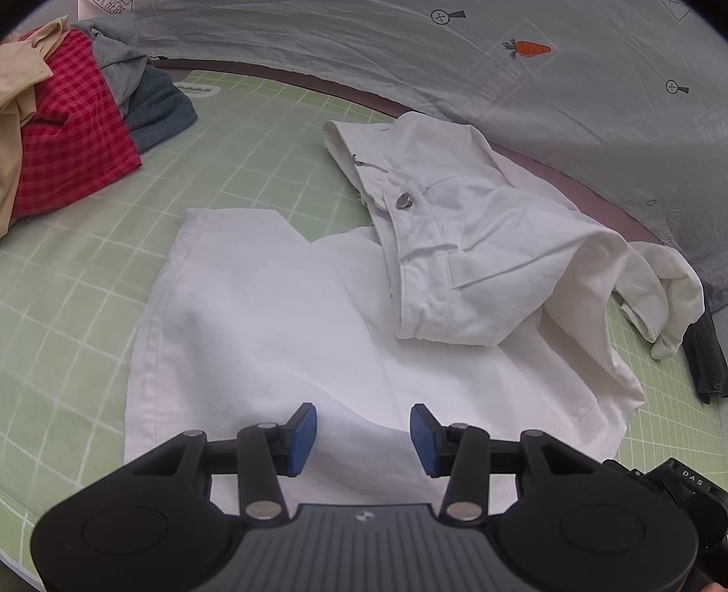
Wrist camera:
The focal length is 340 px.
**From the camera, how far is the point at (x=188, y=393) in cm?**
16.9

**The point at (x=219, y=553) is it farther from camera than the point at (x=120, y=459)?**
No

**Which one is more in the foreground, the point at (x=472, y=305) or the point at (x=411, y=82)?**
point at (x=472, y=305)

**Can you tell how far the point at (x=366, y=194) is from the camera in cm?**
32.3

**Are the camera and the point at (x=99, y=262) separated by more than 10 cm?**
Yes

